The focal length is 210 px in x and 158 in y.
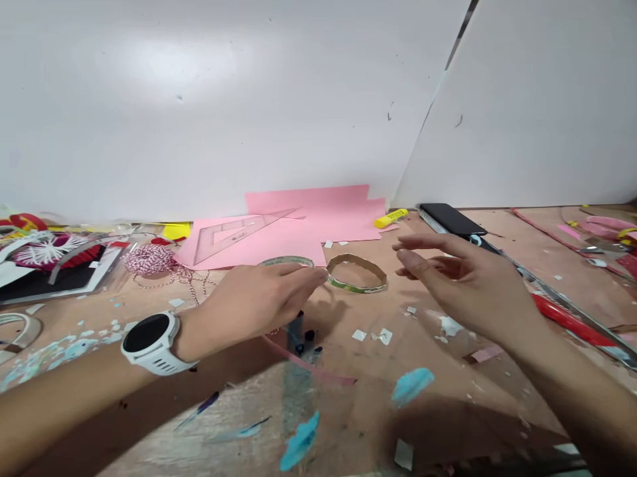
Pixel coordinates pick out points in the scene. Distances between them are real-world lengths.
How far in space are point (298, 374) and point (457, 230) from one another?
0.481 metres

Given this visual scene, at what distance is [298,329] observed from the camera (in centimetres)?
29.8

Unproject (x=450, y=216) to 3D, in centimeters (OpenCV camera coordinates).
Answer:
(31.7, -7.0, 53.4)

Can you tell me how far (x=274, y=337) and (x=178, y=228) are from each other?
0.393m

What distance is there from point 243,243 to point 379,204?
38.1cm

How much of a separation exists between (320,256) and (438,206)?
0.369 m

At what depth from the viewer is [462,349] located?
30.8 cm

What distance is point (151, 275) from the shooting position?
0.343 m

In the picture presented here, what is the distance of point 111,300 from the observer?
0.991 feet

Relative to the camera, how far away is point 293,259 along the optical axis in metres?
0.309

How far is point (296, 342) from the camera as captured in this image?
28.4cm

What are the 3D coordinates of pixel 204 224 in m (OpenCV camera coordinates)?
(-0.274, -0.045, 0.470)

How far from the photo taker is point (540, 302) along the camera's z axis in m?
0.374

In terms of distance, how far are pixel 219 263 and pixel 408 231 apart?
1.496 ft

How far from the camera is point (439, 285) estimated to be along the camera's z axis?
196 millimetres

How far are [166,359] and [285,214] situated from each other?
39.6cm

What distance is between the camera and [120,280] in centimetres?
33.2

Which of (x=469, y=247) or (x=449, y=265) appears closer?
(x=469, y=247)

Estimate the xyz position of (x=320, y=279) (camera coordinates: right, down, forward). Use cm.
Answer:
(0.1, 6.0, 23.5)
